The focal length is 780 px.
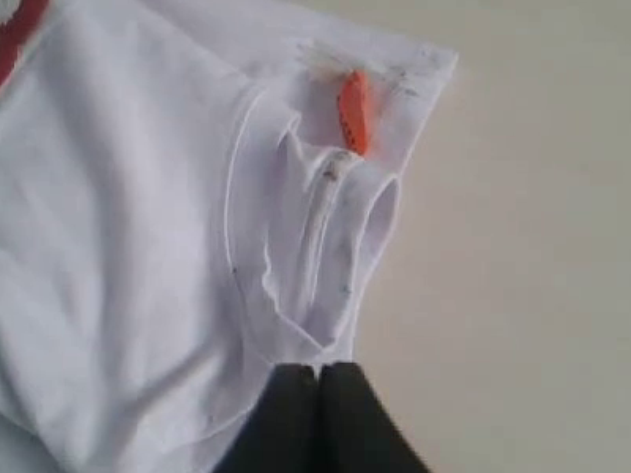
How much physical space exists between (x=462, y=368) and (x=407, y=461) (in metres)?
0.237

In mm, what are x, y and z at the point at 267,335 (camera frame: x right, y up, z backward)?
(-18, -37, -295)

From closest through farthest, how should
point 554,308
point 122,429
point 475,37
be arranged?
point 122,429 < point 554,308 < point 475,37

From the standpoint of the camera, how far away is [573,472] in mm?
302

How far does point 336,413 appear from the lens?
0.099 meters

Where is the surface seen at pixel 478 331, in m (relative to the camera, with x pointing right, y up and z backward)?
(0.068, -0.040, -0.325)

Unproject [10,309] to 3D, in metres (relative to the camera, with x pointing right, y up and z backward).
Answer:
(-0.114, -0.027, -0.293)

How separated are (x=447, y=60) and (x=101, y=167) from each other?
6.69 inches

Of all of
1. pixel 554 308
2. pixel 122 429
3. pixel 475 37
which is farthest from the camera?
pixel 475 37

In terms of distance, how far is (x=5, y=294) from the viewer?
29.7cm

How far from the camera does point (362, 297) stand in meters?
0.329

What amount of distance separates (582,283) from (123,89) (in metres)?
0.214

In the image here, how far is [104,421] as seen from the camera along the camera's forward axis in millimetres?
285

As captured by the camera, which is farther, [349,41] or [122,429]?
[349,41]

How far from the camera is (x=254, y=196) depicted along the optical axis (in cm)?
32.3

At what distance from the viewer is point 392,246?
0.340 m

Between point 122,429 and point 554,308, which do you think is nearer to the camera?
point 122,429

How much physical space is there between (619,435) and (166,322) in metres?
0.182

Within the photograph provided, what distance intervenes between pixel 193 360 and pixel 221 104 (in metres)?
0.109

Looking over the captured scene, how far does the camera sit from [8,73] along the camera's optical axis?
342mm

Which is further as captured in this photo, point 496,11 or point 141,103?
point 496,11

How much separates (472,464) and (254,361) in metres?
0.092

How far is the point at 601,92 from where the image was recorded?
1.249ft
